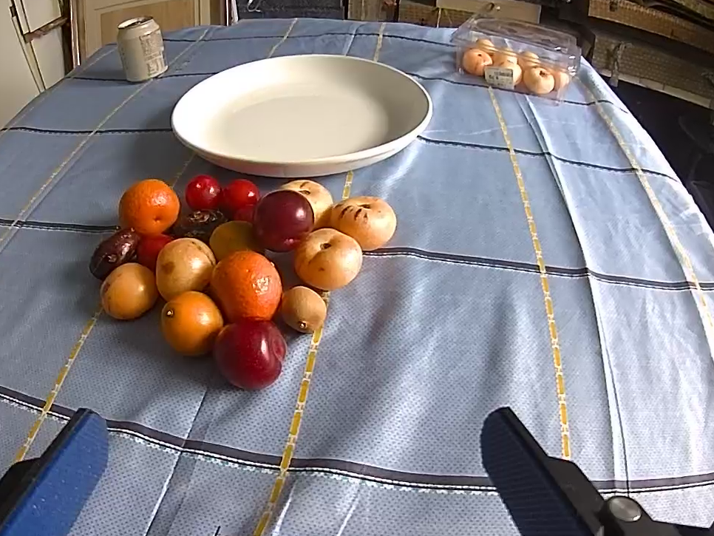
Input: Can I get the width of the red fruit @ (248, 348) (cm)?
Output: 3.9
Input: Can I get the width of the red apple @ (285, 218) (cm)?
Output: 4.0
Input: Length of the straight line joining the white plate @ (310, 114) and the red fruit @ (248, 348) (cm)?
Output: 30.9
